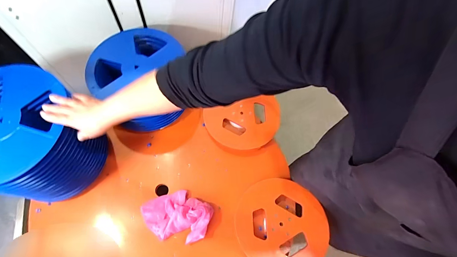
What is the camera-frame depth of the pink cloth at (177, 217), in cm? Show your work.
Edges: (140, 211), (214, 211)
Physical size across the line of sight ≈ 23.1 cm
Size in pixels = 214 − 140 = 74 px
Focal length ≈ 230 px
Depth = focal length × physical size ÷ size in pixels = 230 × 23.1 ÷ 74 = 71.8 cm
